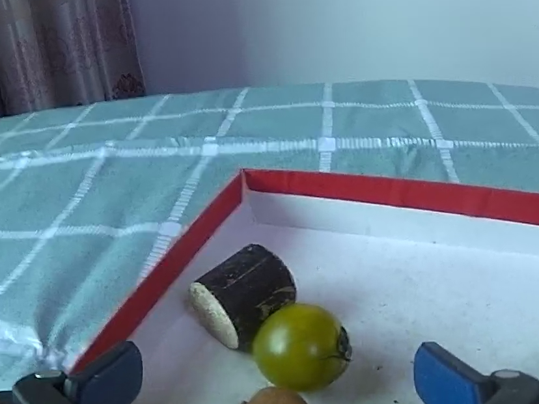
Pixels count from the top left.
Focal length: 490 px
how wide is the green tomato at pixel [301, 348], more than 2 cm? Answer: Yes.
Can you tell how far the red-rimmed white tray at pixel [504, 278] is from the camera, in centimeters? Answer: 22.4 cm.
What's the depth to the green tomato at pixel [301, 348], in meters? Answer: 0.170 m.
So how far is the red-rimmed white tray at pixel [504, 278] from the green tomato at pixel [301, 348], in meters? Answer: 0.119 m.
